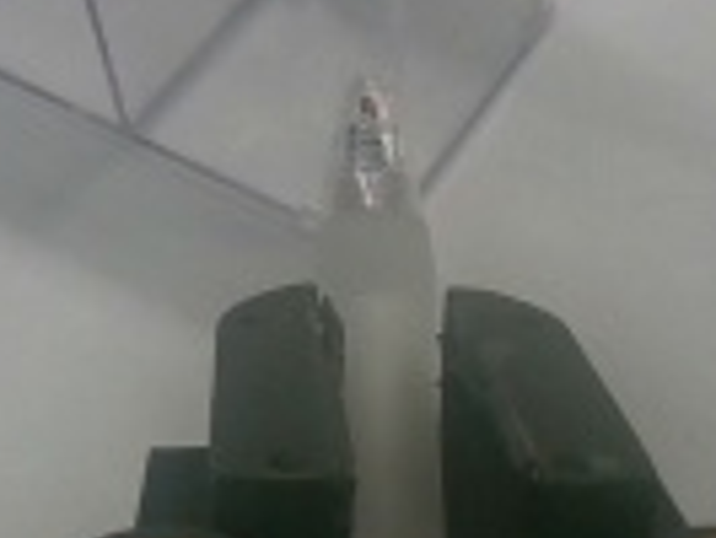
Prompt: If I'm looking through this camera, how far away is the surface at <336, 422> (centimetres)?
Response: Roughly 8.8 cm from the viewpoint.

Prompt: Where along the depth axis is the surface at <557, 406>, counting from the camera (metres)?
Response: That's 0.090 m.

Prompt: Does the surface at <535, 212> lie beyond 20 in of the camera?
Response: No

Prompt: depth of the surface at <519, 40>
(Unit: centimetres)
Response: The surface at <519, 40> sits about 18.6 cm away.

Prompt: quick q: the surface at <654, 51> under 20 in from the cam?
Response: Yes

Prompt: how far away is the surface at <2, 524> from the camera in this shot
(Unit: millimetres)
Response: Depth: 143 mm.

